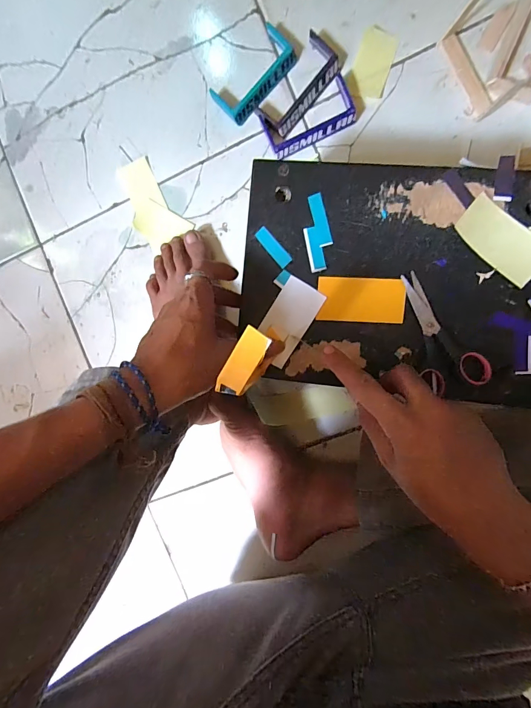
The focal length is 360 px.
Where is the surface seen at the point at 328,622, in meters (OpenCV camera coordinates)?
(0.060, 0.256, 0.343)

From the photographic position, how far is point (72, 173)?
493 mm

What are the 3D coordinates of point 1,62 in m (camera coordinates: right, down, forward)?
(-0.363, -0.400, 0.494)

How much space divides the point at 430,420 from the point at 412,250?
15.3cm

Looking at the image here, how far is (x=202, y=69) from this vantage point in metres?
0.458

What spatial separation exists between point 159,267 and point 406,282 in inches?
12.22

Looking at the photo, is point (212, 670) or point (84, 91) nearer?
point (212, 670)

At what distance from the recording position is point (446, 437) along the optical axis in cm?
25.3

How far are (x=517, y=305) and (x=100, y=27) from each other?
0.604m

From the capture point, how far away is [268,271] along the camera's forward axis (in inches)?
13.33

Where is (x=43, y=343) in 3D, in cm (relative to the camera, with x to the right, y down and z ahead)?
(-32.1, -1.5, 52.0)

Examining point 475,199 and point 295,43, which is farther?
point 295,43

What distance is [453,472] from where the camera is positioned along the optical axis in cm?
24.5

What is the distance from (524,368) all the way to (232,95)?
1.482 feet

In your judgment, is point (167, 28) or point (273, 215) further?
point (167, 28)

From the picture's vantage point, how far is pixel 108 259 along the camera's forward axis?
49.5 centimetres

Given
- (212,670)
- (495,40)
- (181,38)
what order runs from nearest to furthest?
1. (212,670)
2. (495,40)
3. (181,38)

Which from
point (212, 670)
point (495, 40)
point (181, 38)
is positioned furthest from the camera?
point (181, 38)

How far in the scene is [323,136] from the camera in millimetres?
437

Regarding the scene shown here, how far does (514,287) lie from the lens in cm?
30.9

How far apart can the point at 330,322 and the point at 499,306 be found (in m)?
0.145

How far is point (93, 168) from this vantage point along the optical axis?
0.487 meters

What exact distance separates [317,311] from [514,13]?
411 millimetres
